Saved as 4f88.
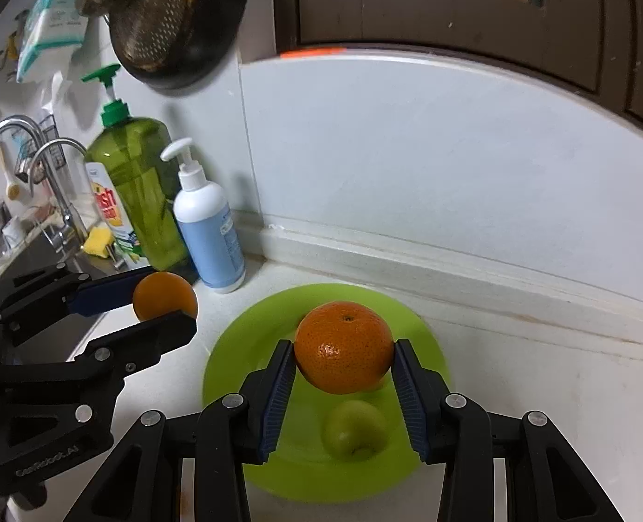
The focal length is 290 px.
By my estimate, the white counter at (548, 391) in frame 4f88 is 203 millimeters from the camera.
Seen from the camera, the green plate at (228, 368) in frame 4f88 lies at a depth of 249 millimeters.
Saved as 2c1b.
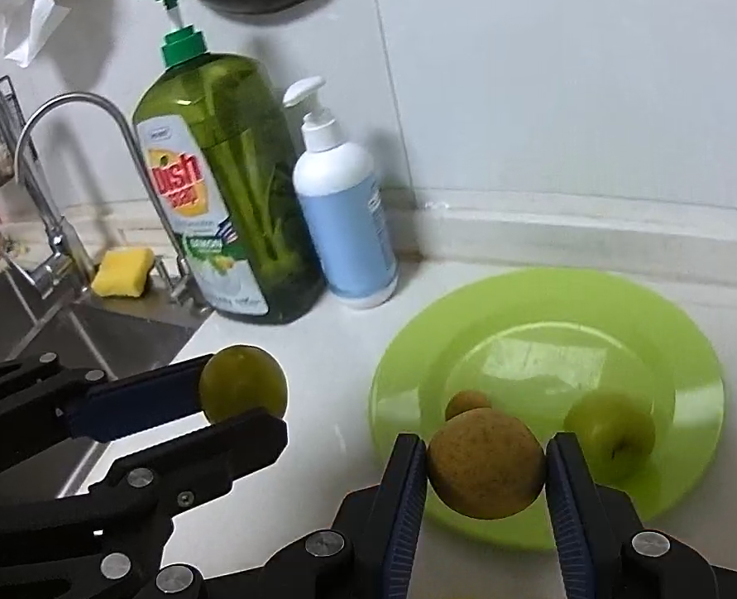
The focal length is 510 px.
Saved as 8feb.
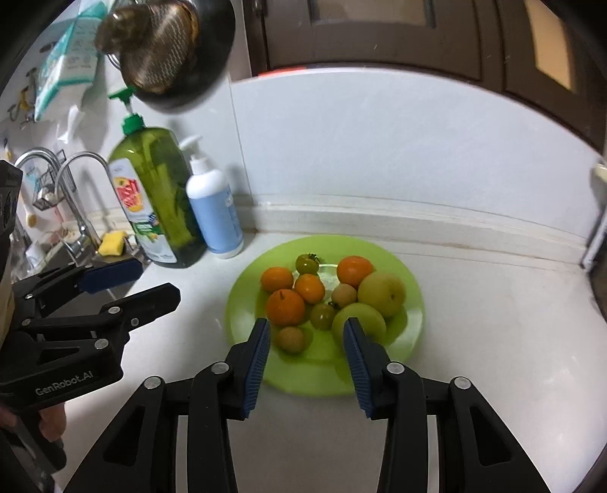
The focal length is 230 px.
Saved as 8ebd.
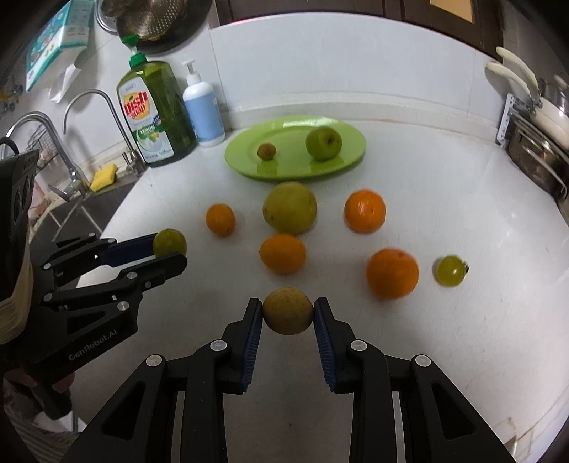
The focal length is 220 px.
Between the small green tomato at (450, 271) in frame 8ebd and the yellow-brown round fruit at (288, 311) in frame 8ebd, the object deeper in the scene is the small green tomato.
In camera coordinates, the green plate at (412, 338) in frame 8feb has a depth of 204 millimeters.
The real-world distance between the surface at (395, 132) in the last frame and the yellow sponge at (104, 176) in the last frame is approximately 721 millimeters.
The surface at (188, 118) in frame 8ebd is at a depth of 357 millimeters.
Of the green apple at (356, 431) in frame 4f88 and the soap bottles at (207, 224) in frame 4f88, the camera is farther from the soap bottles.
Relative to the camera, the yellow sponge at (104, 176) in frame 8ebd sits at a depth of 421 millimeters.
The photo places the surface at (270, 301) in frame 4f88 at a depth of 305 millimeters.
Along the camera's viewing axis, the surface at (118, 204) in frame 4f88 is 248 millimeters out.
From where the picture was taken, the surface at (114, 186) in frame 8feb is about 245 millimeters away.
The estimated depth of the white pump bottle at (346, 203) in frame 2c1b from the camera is 364 millimeters.
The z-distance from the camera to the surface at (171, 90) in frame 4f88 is 280 millimeters.
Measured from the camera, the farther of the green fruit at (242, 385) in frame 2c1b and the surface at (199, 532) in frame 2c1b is the surface at (199, 532) in frame 2c1b.
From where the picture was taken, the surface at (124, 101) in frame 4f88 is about 314 millimeters away.
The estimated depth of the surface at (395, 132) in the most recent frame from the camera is 361 millimeters.
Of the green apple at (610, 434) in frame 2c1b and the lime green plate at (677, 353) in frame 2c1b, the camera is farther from the lime green plate.
